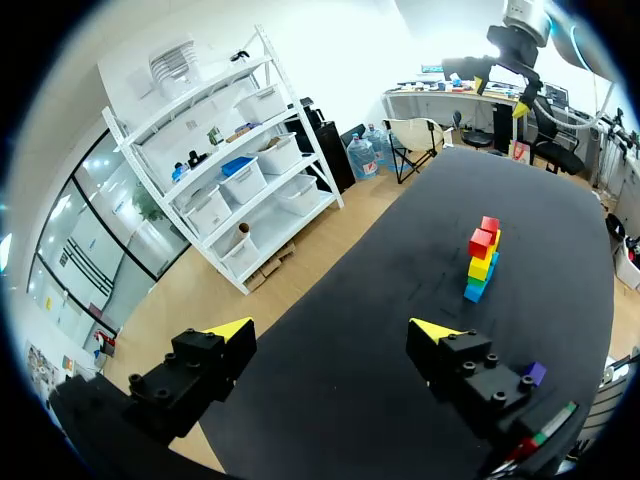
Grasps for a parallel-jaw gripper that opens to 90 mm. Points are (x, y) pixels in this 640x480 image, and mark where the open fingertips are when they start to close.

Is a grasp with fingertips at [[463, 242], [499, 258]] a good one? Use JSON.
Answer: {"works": true}

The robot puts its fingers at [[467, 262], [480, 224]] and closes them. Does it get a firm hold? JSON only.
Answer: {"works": true}

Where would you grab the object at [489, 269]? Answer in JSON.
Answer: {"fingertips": [[468, 237], [499, 251]]}

